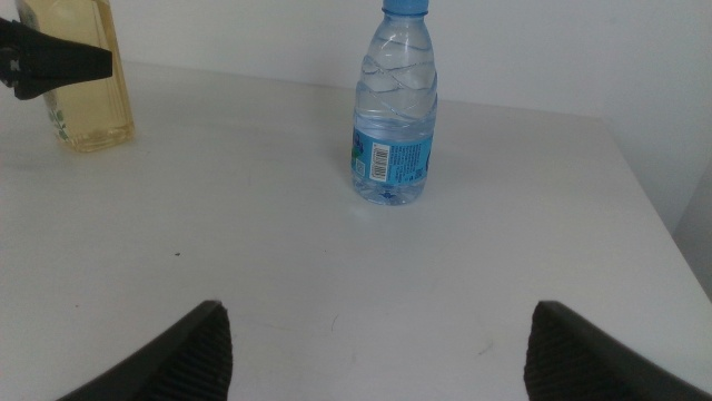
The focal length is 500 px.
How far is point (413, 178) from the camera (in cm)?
41.3
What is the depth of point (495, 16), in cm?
56.2
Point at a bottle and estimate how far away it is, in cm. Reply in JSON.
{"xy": [396, 88], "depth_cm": 37.1}
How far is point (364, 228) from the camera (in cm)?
39.9
